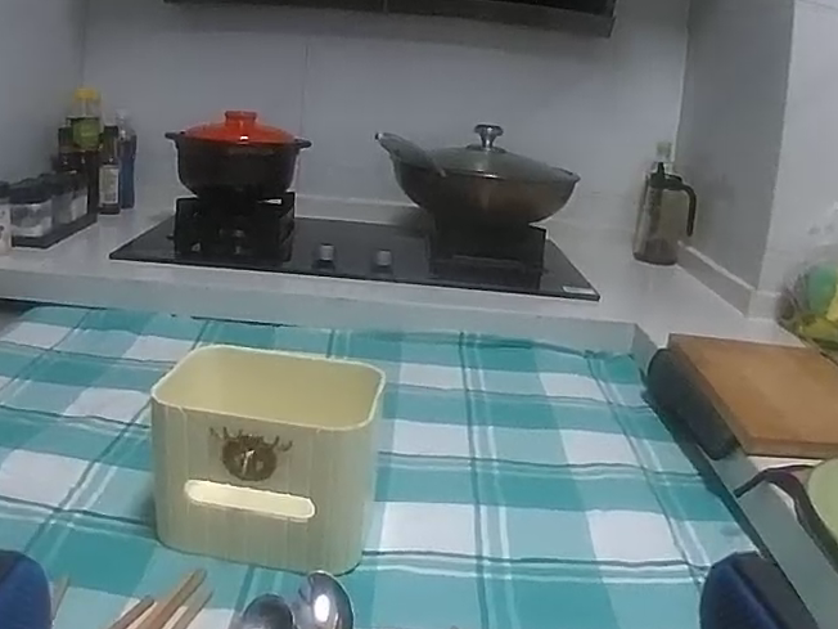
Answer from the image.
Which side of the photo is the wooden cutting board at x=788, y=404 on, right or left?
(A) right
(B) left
A
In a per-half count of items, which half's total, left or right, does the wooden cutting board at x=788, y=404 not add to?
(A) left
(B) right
A
